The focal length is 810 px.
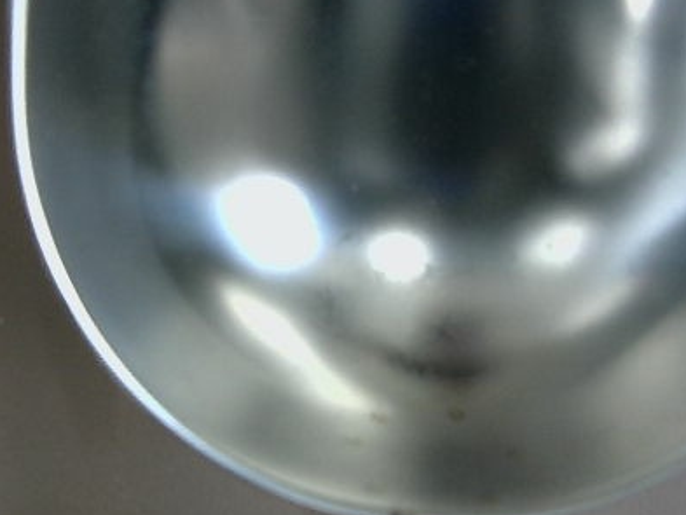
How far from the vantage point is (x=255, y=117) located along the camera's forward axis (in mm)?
125

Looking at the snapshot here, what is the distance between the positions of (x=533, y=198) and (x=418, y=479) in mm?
47

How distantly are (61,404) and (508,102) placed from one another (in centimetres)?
10.4

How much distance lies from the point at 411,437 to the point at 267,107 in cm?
5.4

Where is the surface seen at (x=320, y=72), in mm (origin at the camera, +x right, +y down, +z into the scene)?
(-4, -29, 125)

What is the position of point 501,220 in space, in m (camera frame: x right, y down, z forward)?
(0.025, -0.006, 0.127)

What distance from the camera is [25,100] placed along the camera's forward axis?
0.117m

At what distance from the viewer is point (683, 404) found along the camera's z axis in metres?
0.120

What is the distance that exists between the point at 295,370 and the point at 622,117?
2.49 inches

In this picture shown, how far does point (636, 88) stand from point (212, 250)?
0.070m

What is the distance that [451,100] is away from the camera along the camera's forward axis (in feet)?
0.413

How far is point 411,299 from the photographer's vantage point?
125 millimetres

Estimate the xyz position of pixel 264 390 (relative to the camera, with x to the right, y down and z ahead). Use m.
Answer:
(-0.011, 0.019, 0.117)

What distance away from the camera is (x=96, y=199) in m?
0.119

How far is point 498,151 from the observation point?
0.127 metres

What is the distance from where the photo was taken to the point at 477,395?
12.1cm

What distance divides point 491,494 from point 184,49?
0.079 metres

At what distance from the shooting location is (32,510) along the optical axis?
0.572 ft
